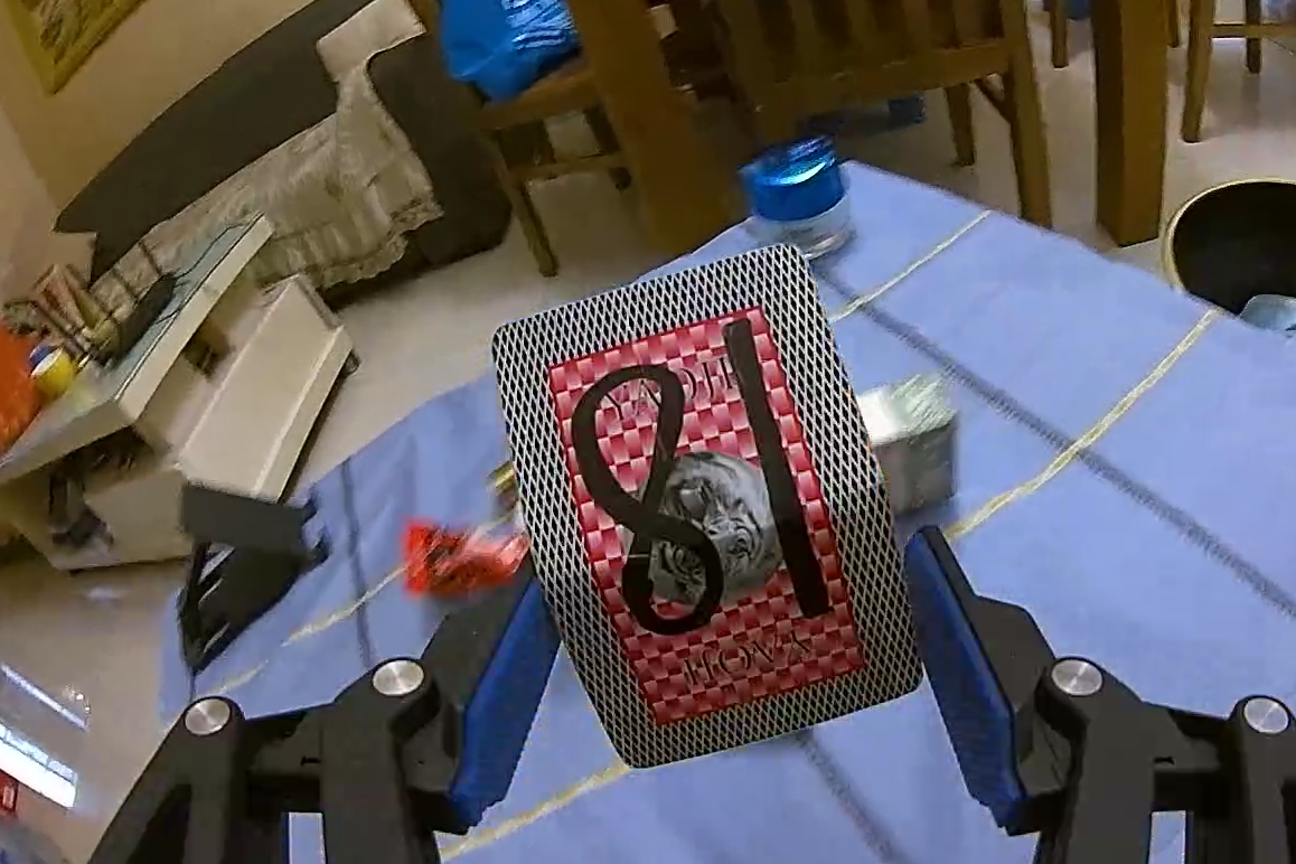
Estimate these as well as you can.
1. First claim: the blue lid is nearer the camera than the playing card at (701,482). Second claim: the playing card at (701,482) is nearer the camera than the blue lid. Which is true, the first claim or the second claim?
the second claim
2. If a scanner read this picture from top to bottom, which of the blue lid or the playing card at (701,482) would get scanned last?
the playing card
3. Which half of the frame is the worse place to drop a tool that must not touch the part of the black round bin at (1260,235), left or right?
right
